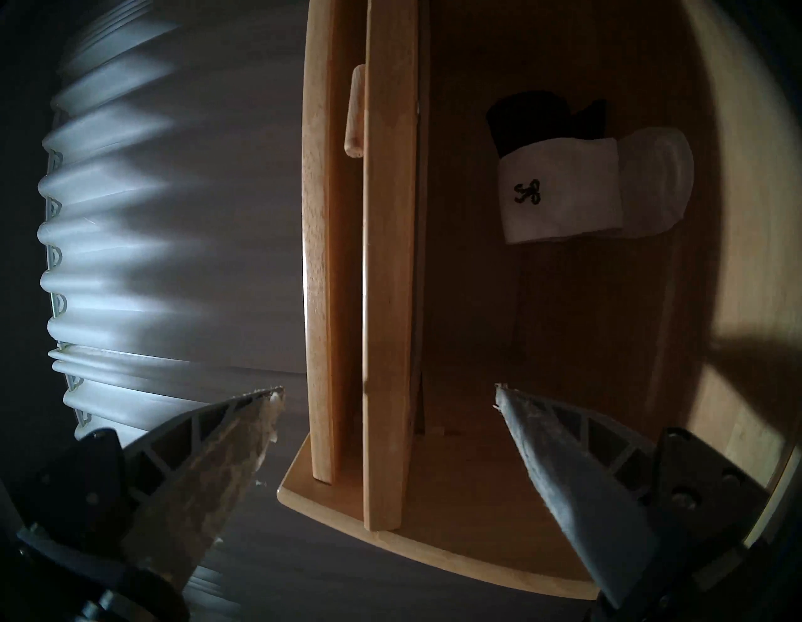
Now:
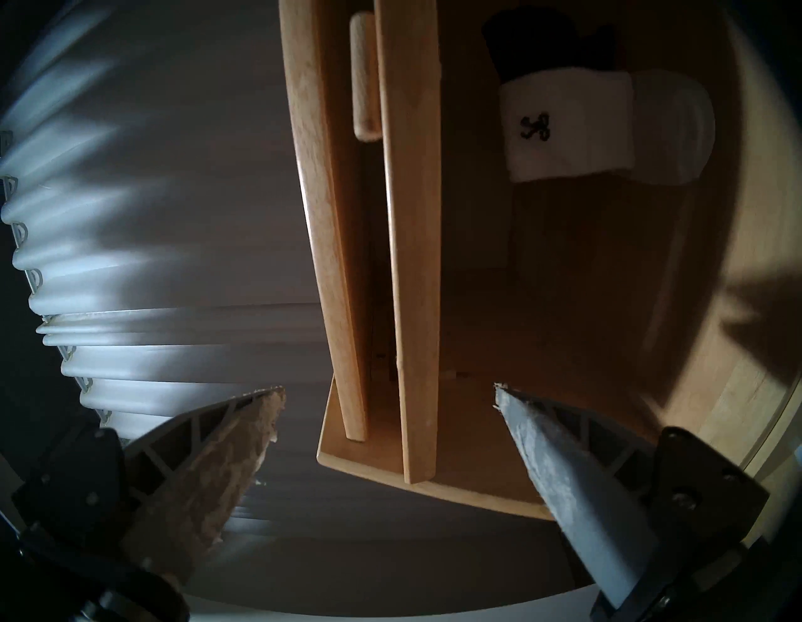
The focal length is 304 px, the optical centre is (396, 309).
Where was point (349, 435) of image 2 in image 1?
[315, 474]
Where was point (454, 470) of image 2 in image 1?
[424, 525]
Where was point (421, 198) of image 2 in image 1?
[393, 201]
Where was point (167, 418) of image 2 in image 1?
hidden
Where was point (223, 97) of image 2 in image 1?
[268, 175]
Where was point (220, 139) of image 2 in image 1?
[259, 212]
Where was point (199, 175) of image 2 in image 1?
[234, 241]
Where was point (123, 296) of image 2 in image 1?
[138, 340]
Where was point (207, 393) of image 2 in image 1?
hidden
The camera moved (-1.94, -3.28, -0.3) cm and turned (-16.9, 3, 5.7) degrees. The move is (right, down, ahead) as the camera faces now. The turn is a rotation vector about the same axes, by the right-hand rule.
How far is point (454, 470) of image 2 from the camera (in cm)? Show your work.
Match in image 1: (424, 525)
Lens distortion: too large to triangulate
Depth ~ 16.9 cm
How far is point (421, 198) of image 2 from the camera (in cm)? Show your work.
Match in image 1: (393, 201)
Lens distortion: small
With the camera's turn undone = (393, 201) rotated by (16.9, -3, -5.7) degrees = (357, 86)
Parallax in y = 86 - 198 = -112 px
Pixels from centre = 86 - 309 = -223 px
Depth = (focal length * move down - pixels from centre * move ahead) / parallax = (304 * (-3.28) - (-223) * (-0.3)) / (-112) = (-997.12 - 66.9) / (-112) = -1064.02 / (-112) = 9.5 cm
